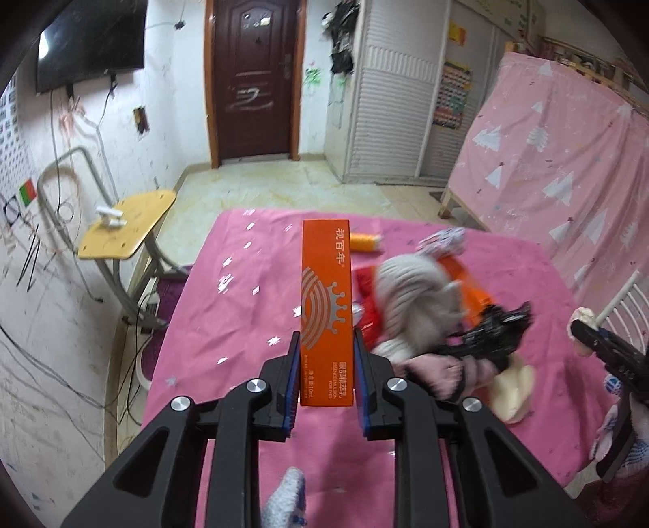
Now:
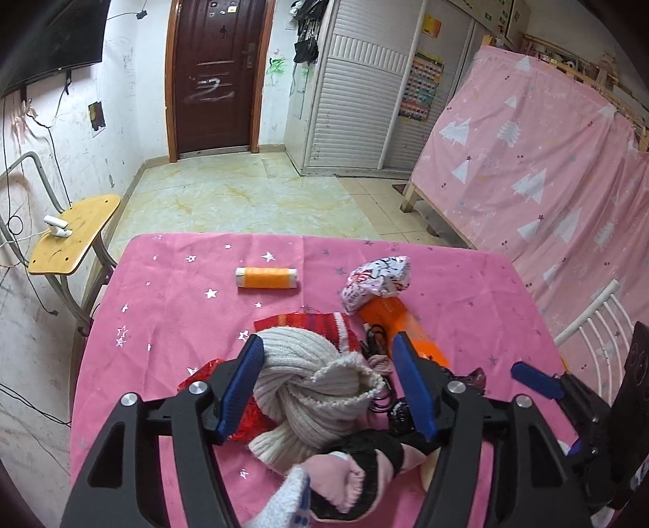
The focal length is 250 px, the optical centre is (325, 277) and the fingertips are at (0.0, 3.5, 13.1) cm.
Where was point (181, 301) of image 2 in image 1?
[283, 258]
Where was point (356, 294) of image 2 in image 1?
[429, 252]
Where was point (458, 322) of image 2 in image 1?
[503, 286]
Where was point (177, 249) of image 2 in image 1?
[270, 221]
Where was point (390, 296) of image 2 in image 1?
[453, 256]
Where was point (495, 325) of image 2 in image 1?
[532, 292]
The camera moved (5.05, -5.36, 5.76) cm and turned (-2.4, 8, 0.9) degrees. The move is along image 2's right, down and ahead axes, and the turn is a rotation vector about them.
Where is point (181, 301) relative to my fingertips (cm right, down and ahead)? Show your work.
Same point in image 1: (283, 258)
Lens distortion: too large to triangulate
Estimated depth ≈ 20.4 cm
Right of the camera ≈ -13.5 cm
Down from the camera ≈ 2.2 cm
From the fingertips = (right, down, depth) - fingertips = (-13.5, 2.2, 20.4) - (0.0, 3.5, 13.1) = (-13.5, -1.3, 7.3) cm
Between the fingers? no
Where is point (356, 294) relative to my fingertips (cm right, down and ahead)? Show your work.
Same point in image 1: (429, 252)
Lens distortion: small
Corrected for the turn = (429, 252) rotated by (2.4, -8, -0.9) degrees = (390, 241)
Parallax in y = 241 - 294 = -53 px
Pixels from centre = 241 - 277 = -36 px
Depth = (focal length × move down - pixels from centre × move ahead) / parallax = (250 × (-5.36) - (-36) × 5.76) / (-53) = (-1340 - (-207.36)) / (-53) = -1132.64 / (-53) = 21.4 cm
Right of the camera = (x - centre x) × depth / focal length = (356 - 325) × 21.4 / 250 = 2.7 cm
Down from the camera = (y - centre y) × depth / focal length = (294 - 277) × 21.4 / 250 = 1.5 cm
From the fingertips = (right, down, depth) - fingertips = (2.7, 1.5, 21.4) - (0.0, 3.5, 13.1) = (2.7, -2.0, 8.3) cm
Between the fingers? no
